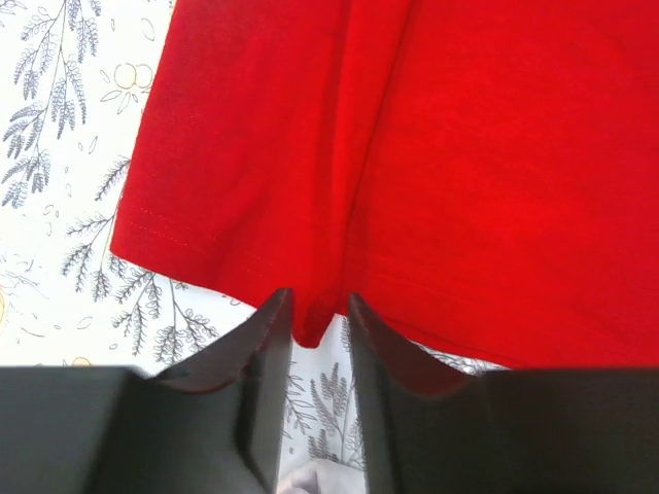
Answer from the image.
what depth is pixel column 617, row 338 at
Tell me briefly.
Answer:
Around 158 millimeters.
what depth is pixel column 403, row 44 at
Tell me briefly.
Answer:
Around 153 millimeters.
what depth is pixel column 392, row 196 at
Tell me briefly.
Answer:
Around 161 millimeters.
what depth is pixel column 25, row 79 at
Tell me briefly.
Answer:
Around 176 millimeters.
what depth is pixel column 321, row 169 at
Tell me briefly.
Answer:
Around 160 millimeters.
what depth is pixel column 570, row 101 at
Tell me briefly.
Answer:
Around 150 millimeters.
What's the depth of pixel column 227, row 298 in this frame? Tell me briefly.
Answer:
It's about 180 millimeters away.
